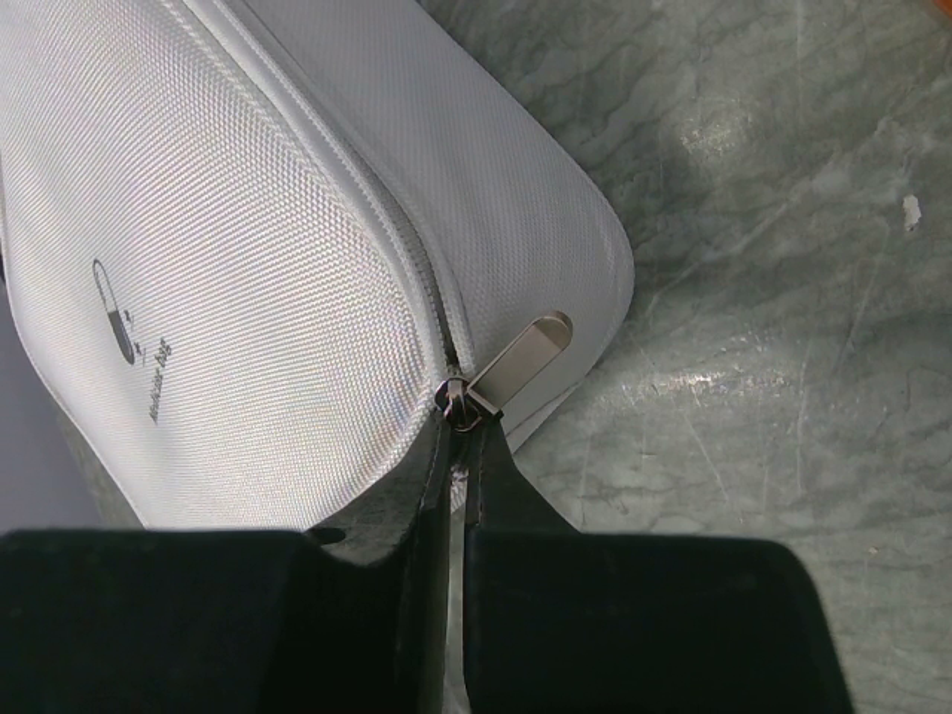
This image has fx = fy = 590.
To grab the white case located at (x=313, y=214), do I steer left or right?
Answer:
left
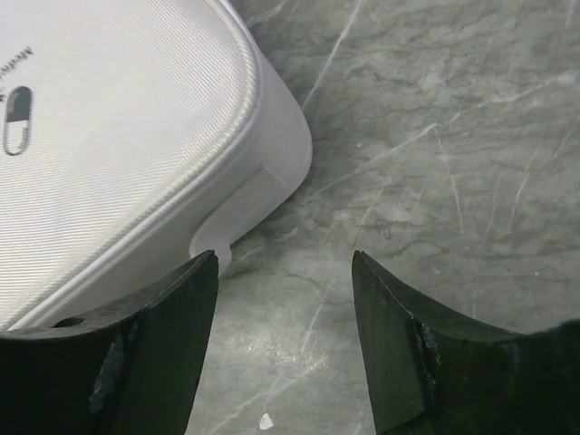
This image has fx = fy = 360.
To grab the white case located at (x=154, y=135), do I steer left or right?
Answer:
left
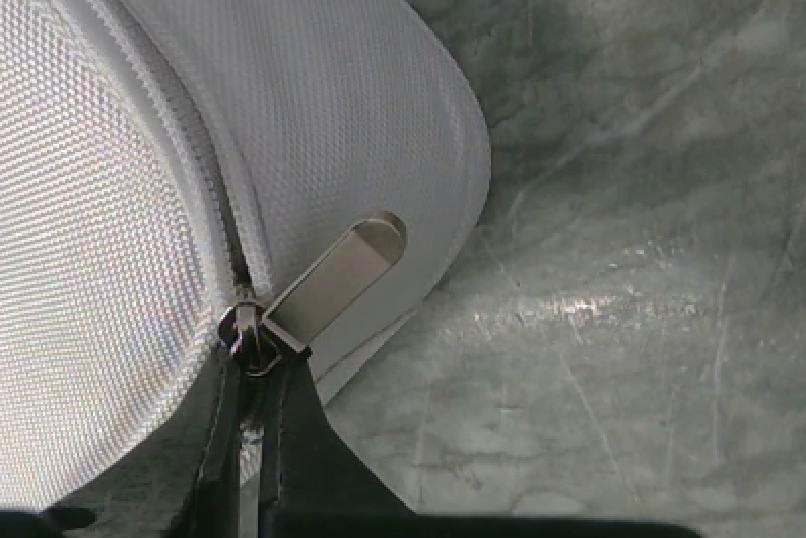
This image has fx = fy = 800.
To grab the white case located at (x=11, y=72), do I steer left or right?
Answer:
left
